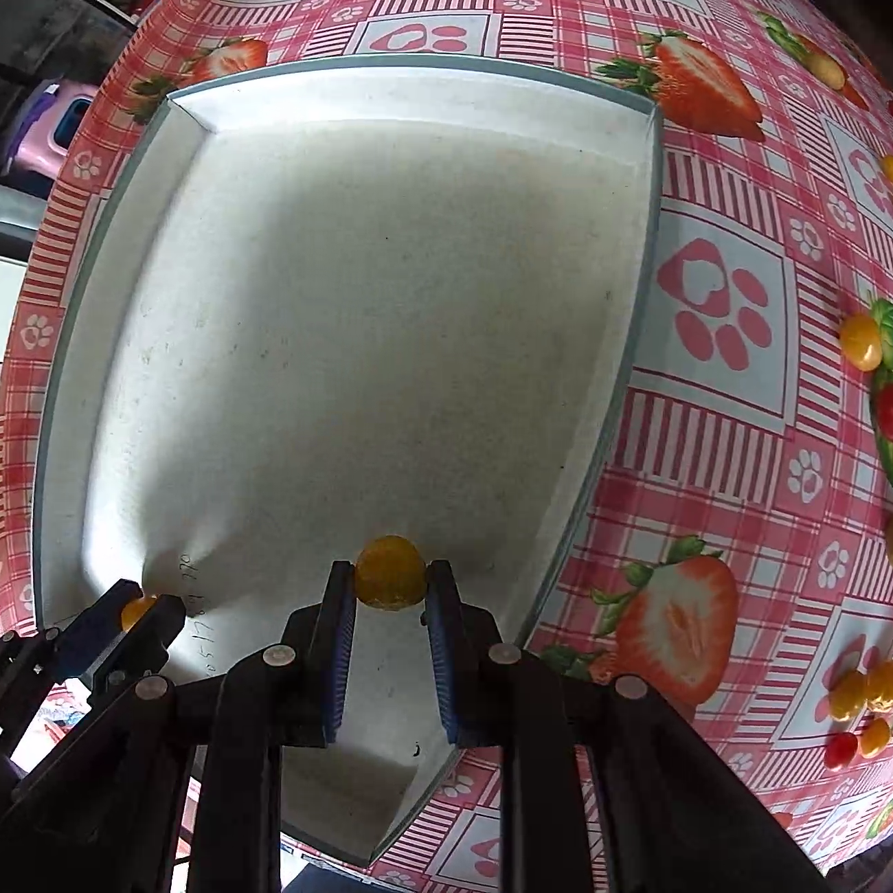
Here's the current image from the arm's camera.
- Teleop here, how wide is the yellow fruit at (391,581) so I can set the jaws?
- 2.0 cm
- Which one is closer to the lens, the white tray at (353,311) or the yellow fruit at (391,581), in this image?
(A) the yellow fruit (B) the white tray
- (A)
